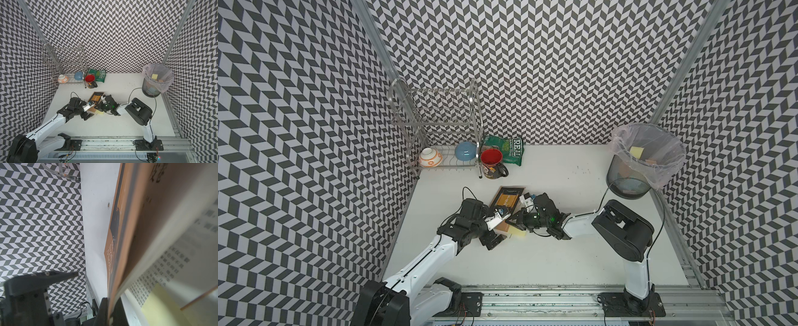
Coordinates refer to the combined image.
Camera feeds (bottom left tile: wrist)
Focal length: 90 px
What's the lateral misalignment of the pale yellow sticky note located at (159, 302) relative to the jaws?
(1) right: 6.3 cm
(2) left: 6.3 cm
(1)
